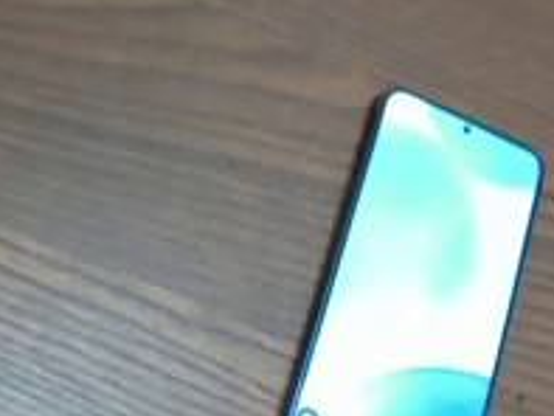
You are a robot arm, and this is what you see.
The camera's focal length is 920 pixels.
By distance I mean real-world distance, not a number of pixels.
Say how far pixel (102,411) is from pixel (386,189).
Approx. 5.7 in.
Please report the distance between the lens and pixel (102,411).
Approx. 12.3 in.
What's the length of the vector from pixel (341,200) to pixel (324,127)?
Approx. 1.2 in.
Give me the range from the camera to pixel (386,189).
Approx. 15.0 in.
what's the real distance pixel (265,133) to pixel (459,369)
Approx. 4.6 in.
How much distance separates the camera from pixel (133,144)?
Approx. 13.7 in.
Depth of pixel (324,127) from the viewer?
Approx. 15.3 in.
